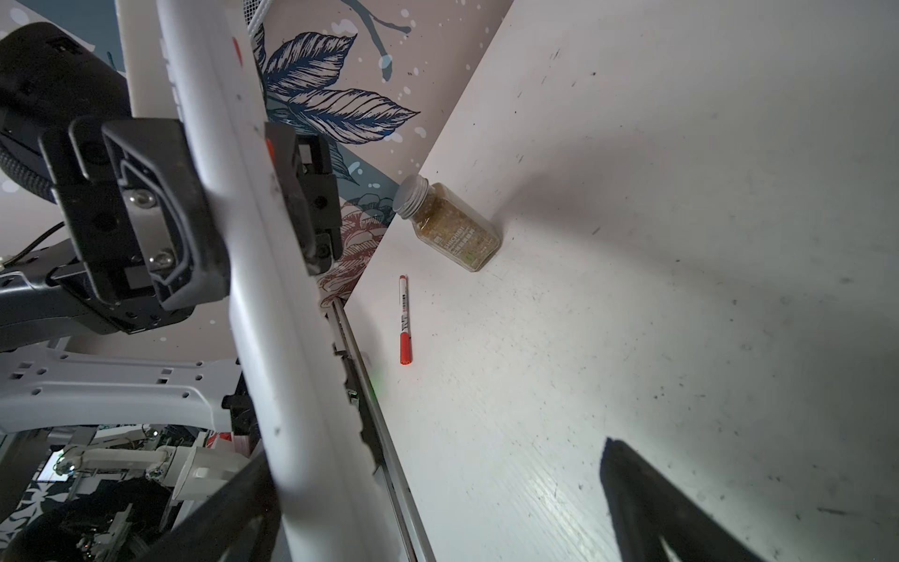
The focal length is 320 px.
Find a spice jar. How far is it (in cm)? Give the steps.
Position in the image: (447, 226)
Edges: (400, 185), (489, 259)
Span in the image = sqrt((489 - 400)^2 + (259 - 185)^2) = 116 px
Actual span: about 12.0 cm
Distance from the camera = focal length * actual span / span in the image = 320 * 12.0 / 116 = 33.1 cm
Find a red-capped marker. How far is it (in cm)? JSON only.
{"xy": [404, 321], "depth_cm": 42.7}
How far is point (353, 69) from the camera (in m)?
0.587
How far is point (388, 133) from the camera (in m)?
0.647
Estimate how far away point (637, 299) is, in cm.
21.9
